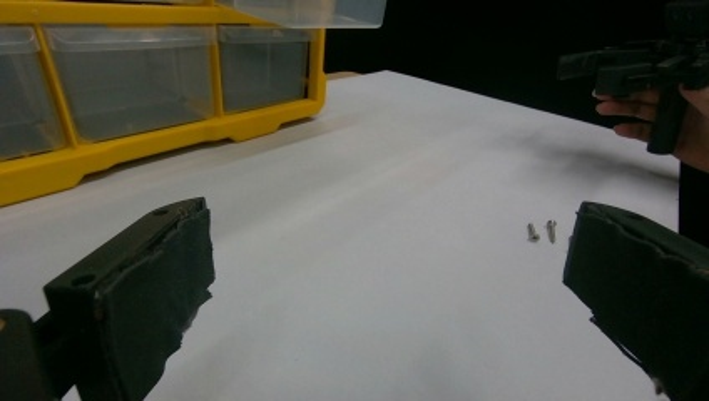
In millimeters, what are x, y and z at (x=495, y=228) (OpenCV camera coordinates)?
(109, 21, 281)

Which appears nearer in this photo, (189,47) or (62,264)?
(62,264)

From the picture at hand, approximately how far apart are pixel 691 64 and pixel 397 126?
278 mm

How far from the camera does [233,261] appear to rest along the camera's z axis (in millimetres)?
219

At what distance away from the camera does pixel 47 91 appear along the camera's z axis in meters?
0.240

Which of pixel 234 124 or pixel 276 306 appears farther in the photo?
pixel 234 124

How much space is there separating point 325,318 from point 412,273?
66mm

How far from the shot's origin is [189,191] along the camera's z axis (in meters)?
0.278

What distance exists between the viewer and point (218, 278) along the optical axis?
0.206 metres

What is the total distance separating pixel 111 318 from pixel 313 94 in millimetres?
394

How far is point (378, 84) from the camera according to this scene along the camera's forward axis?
628mm

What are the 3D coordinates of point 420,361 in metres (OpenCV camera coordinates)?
(0.032, 0.078, 0.175)

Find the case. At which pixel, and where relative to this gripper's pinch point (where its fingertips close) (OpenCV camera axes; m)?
(141, 92), offset (-0.181, -0.094, 0.176)

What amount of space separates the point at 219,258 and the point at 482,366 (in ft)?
0.515

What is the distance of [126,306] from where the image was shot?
60 mm

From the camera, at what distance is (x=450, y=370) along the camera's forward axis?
0.172 metres

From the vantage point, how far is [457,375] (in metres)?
0.171
